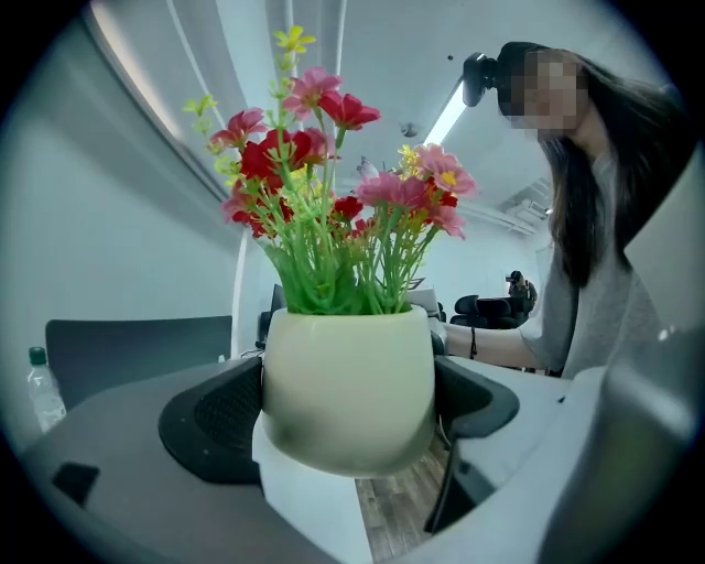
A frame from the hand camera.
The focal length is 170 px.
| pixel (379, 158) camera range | 1.797 m |
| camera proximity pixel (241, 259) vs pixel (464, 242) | pixel (241, 259) |
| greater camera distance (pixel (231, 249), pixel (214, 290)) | pixel (231, 249) |
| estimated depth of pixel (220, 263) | 0.945 m |
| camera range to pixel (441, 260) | 2.305 m |
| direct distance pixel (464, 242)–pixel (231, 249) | 3.077 m |
